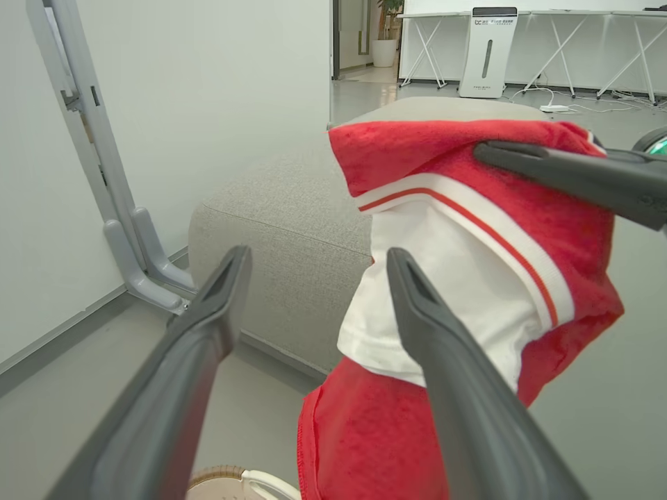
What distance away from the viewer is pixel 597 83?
8.695 ft

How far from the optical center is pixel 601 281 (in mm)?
155

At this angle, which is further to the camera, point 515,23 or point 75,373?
point 515,23

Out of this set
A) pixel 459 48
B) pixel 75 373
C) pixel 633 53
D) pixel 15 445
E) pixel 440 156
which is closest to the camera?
pixel 440 156

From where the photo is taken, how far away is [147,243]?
754mm

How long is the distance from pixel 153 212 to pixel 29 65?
0.358 meters

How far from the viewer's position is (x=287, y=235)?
1.537 feet

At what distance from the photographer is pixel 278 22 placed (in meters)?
0.969

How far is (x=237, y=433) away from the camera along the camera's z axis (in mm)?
553

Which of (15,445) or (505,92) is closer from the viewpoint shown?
(15,445)

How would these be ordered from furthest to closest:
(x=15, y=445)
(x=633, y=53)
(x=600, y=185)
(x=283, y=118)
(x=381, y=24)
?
(x=381, y=24) → (x=633, y=53) → (x=283, y=118) → (x=15, y=445) → (x=600, y=185)

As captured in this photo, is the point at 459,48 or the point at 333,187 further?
the point at 459,48

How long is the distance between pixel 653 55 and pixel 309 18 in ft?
9.049

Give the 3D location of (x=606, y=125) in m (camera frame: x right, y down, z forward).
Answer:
(1.634, -0.746, 2.060)

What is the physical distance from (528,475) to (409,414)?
0.120 m

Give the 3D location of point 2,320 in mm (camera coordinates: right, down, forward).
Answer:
(-582, 126, 539)

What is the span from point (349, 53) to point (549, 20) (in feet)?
7.072

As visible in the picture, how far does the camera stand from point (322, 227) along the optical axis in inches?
18.07

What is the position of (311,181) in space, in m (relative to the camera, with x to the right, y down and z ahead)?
(-0.035, -0.110, 0.541)

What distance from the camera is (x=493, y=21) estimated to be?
2553 millimetres

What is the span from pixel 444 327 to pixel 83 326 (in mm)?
891

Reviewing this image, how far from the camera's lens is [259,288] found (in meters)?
0.502

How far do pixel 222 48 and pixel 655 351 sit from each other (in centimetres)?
116.9
